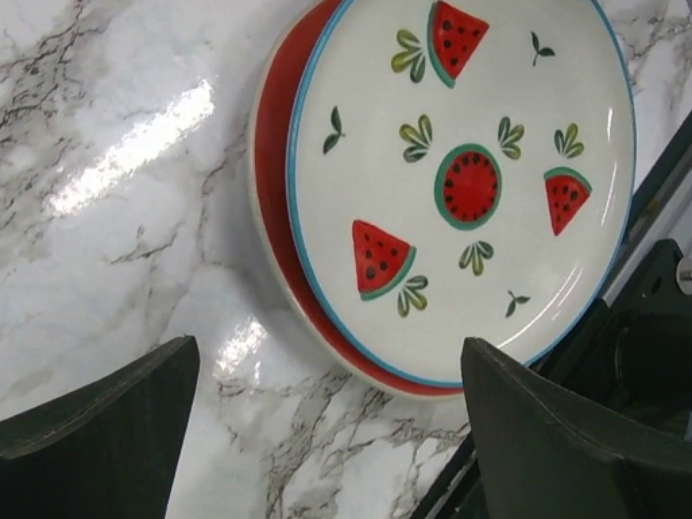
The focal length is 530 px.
depth from camera for the spot at pixel <391, 289>
[A] 49.7 cm
[B] 12.3 cm
[C] 24.8 cm
[D] 6.1 cm
Answer: C
Please tell me whether the spot at pixel <231, 308> or the spot at pixel <644, 441> is farther from the camera.
[A] the spot at pixel <644, 441>
[B] the spot at pixel <231, 308>
Answer: B
Where along the depth axis is the spot at pixel <161, 81>, counting from the camera?
[A] 14.4 cm
[B] 9.0 cm
[C] 5.6 cm
[D] 22.9 cm
Answer: D
Where along the depth axis is the spot at pixel <277, 429>, counting from the camera?
[A] 5.4 cm
[B] 11.4 cm
[C] 24.3 cm
Answer: C
